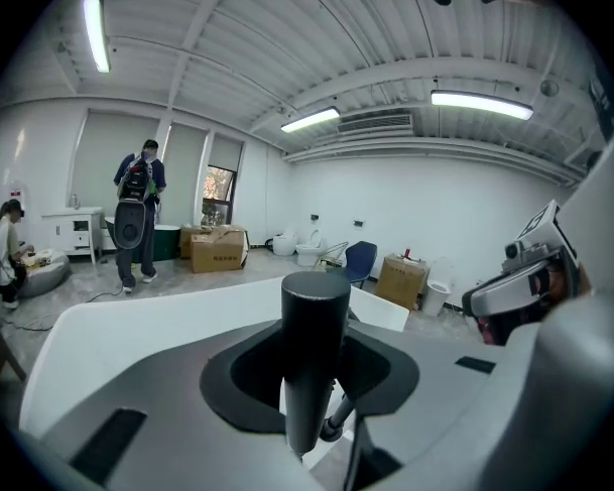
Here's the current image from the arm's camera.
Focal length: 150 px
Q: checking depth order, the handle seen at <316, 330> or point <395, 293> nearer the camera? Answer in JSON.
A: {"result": "handle seen at <316, 330>"}
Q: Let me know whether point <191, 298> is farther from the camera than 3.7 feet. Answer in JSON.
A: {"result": false}
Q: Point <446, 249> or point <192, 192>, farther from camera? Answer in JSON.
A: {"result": "point <192, 192>"}
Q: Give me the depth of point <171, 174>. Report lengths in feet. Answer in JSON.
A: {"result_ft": 6.9}
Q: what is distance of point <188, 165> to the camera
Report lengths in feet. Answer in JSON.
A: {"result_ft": 7.5}
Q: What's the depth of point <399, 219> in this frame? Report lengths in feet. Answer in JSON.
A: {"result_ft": 8.1}
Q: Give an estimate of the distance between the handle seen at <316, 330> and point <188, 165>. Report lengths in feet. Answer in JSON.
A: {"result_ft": 11.7}
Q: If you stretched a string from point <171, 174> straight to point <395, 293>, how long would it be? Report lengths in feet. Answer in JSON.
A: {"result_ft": 13.7}
